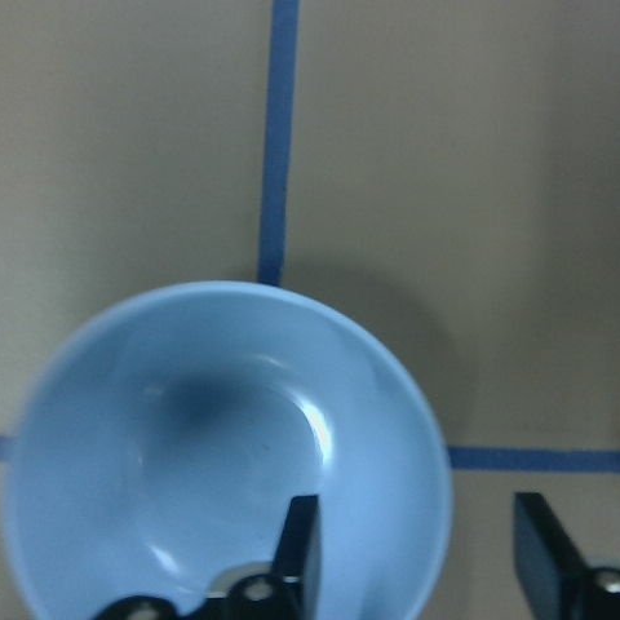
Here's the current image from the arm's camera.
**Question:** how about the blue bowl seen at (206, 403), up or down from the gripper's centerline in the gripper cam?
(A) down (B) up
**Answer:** B

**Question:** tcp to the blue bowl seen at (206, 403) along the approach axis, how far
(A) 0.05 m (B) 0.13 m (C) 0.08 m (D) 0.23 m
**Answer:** C

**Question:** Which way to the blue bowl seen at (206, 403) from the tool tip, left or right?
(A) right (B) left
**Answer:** B

